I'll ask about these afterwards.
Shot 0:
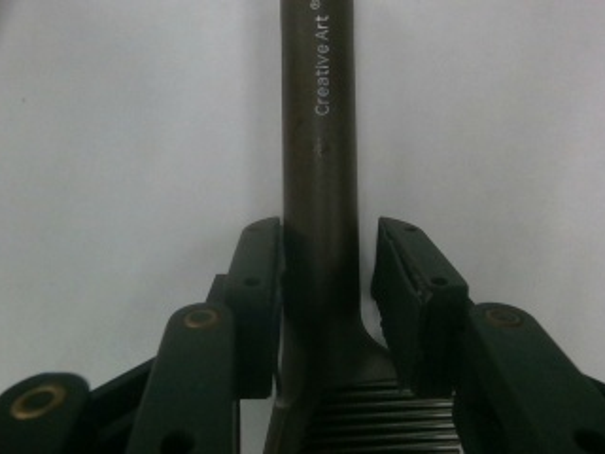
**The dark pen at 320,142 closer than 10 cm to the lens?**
yes

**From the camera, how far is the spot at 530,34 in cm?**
12.3 cm

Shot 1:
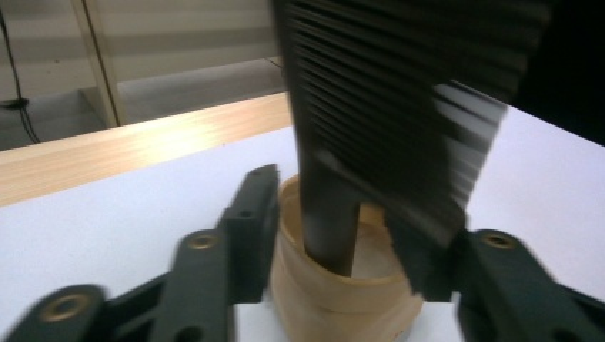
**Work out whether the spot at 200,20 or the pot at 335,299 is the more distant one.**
the spot at 200,20

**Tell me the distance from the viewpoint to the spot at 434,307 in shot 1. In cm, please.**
18.1 cm

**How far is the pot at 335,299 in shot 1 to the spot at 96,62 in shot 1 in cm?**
135.1 cm

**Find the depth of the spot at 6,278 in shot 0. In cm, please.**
10.5 cm

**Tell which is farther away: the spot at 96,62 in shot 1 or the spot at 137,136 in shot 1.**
the spot at 96,62 in shot 1

